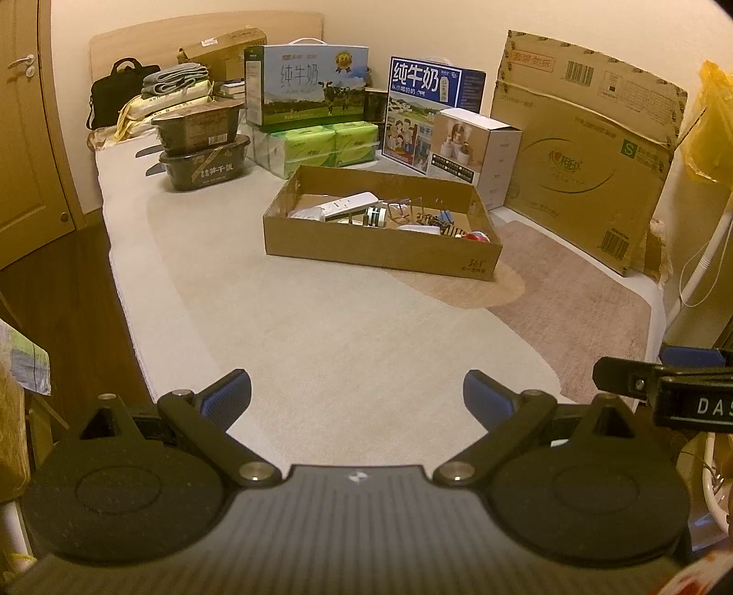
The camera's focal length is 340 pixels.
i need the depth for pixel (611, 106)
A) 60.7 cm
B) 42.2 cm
B
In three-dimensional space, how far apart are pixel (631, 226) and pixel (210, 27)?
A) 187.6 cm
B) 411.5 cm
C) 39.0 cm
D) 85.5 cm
A
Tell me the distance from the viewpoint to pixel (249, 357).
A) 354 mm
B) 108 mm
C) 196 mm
A
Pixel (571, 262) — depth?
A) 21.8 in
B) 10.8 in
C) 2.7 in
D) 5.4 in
A
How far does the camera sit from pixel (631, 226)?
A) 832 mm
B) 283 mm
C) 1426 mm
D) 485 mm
D
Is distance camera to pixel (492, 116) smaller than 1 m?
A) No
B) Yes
B
